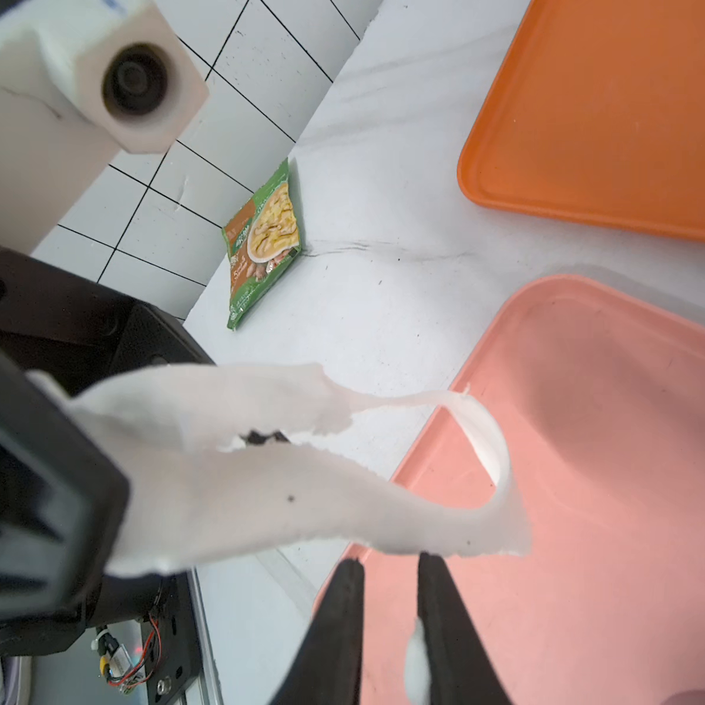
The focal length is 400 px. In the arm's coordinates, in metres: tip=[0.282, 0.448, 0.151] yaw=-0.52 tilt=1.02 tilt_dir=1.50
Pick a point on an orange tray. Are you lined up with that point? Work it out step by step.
Orange tray: at (607, 133)
Going straight down, the gripper lands at: (551, 559)
Error right in the image ≈ 0.068 m
Error up in the image ≈ 0.220 m
Image right, in the arm's axes = (cos(yaw), sin(yaw)) = (cos(-0.52), sin(-0.52)) = (0.868, -0.497)
Image up, in the arm's axes = (-sin(yaw), cos(yaw)) = (0.497, 0.868)
Move = error right × image right + error up × image up = 0.068 × (0.868, -0.497) + 0.220 × (0.497, 0.868) = (0.168, 0.157) m
Goal = tip + move = (0.282, 0.448) + (0.168, 0.157) = (0.450, 0.605) m
Distance to move = √(0.168² + 0.157²) = 0.230 m
Lined up (within 0.02 m)? 0.230 ≥ 0.02, so no
